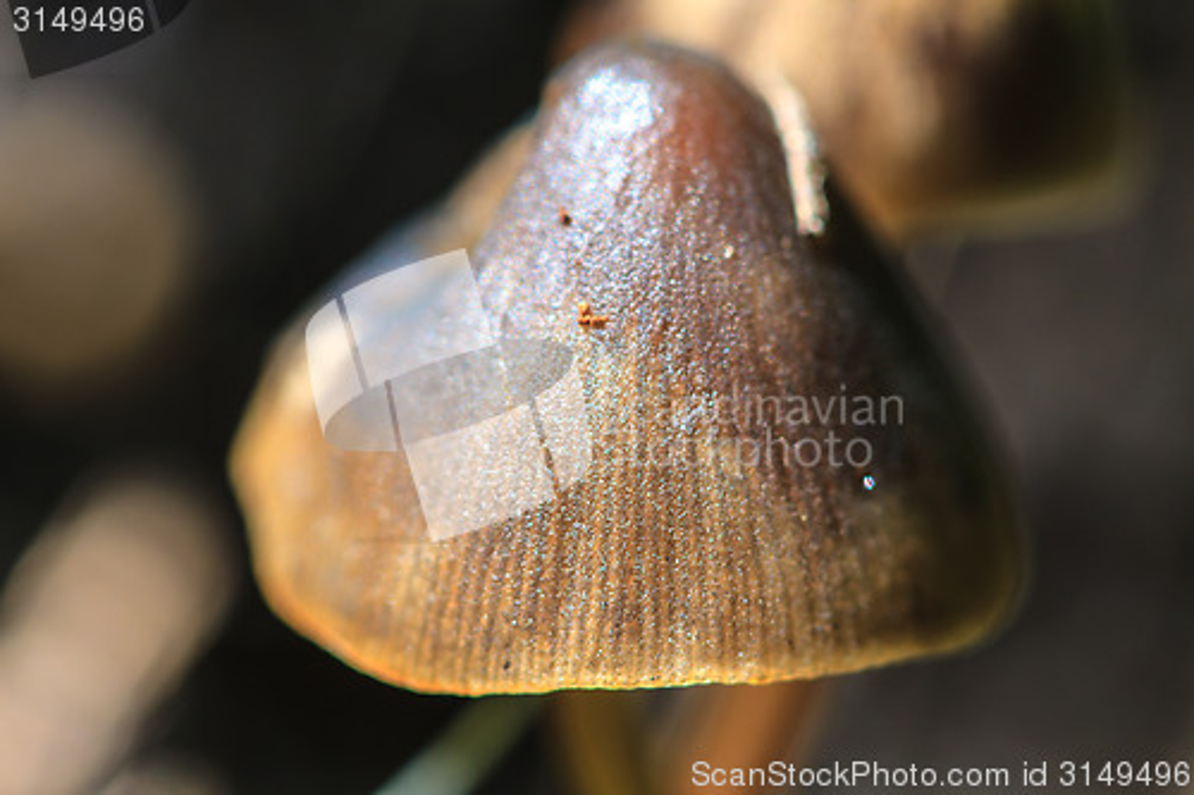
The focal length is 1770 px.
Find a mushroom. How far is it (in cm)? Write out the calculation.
Location: (662, 430)
Edge pixels: (261, 581), (927, 330)
Apparent size = √((927 − 261)² + (581 − 330)²) = 712 px
Real size ≈ 1.8 cm
Distance from the camera = focal length × real size ÷ apparent size = 1770 × 1.8 ÷ 712 = 4.5 cm
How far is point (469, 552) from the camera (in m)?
0.043
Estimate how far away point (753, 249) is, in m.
0.046
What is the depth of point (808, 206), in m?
0.048
